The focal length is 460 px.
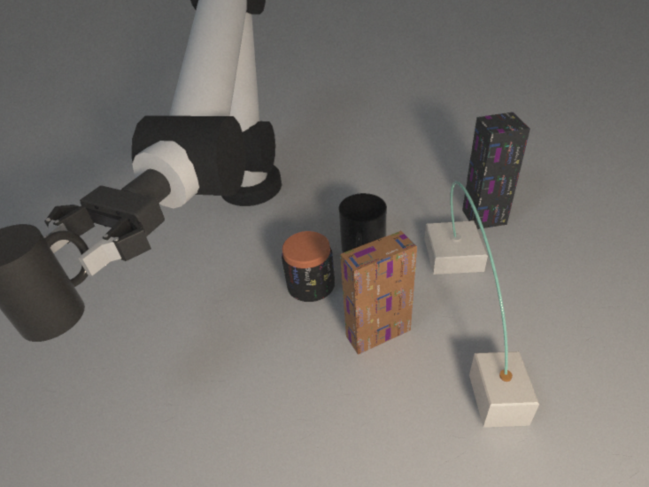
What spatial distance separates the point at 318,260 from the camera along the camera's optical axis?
738mm

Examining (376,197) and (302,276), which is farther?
(376,197)

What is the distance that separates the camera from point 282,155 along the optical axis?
1174mm

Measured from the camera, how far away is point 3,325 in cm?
81.1

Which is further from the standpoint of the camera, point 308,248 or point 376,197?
point 376,197

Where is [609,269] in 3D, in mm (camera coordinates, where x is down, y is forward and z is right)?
(45, 803, 496)

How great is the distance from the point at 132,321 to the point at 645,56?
167.1cm

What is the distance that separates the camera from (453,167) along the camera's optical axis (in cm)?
107.4

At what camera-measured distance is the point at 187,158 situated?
58.6cm

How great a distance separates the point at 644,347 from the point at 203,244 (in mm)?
776

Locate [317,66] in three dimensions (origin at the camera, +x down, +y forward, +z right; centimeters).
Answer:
(-61.4, 160.2, -2.5)

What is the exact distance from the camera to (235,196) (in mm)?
1002

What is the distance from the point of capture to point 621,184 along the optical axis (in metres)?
0.979

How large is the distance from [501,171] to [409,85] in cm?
71.1

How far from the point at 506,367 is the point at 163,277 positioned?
0.613 meters

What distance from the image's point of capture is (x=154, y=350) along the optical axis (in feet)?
2.449

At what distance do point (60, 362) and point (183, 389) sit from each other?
0.222 m

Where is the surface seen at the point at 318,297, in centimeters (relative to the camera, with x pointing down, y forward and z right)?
(9.3, 78.7, -1.1)

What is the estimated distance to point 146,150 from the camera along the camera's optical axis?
580 mm

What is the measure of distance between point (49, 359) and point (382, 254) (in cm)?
56.9
